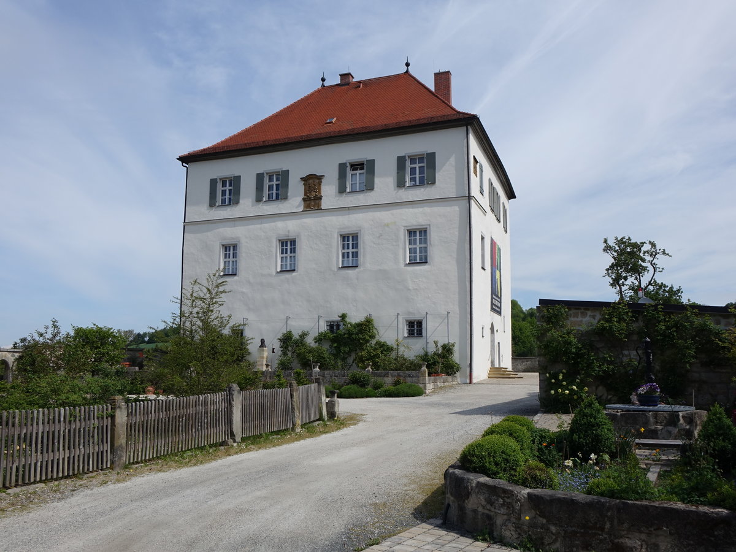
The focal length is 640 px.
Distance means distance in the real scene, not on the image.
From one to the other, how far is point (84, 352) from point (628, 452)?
56.4 ft

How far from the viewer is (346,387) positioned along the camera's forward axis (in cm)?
2300

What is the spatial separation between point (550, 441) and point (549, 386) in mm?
7099

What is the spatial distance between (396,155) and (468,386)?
10806 millimetres

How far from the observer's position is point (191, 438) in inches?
430

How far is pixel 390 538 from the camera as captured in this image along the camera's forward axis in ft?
19.1

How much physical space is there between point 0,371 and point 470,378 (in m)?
19.3

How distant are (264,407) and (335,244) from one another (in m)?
17.5

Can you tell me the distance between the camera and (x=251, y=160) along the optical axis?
3200 centimetres

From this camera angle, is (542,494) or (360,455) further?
(360,455)

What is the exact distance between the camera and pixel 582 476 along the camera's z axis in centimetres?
645

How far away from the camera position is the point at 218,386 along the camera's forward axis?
1321 cm

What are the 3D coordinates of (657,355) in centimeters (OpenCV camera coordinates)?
(637, 175, 1414)

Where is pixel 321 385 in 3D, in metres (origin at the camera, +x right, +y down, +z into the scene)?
(-1.11, 2.59, 15.16)

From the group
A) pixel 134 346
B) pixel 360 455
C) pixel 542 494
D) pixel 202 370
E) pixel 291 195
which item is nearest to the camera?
pixel 542 494

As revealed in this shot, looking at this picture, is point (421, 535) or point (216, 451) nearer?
point (421, 535)

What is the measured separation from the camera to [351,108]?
1271 inches

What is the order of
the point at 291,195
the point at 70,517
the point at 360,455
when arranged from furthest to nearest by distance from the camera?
the point at 291,195
the point at 360,455
the point at 70,517

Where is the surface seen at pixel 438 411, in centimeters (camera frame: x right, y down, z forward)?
(185, 355, 1678)

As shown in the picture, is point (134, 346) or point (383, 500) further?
point (134, 346)

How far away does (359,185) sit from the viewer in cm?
2977

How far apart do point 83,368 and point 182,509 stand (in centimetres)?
1268

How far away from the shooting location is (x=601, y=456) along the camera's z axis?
24.3 ft
